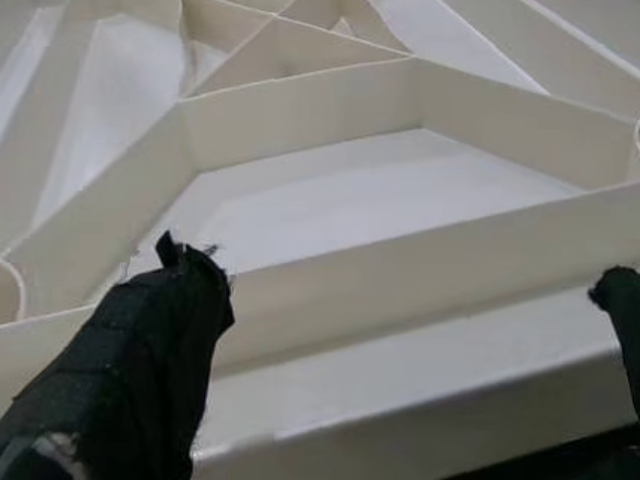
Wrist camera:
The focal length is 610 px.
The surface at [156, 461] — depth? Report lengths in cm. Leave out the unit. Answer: 7.6
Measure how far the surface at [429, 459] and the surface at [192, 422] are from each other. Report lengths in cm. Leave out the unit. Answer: 6.1
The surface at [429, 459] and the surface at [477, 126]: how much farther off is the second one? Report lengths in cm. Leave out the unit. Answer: 10.1
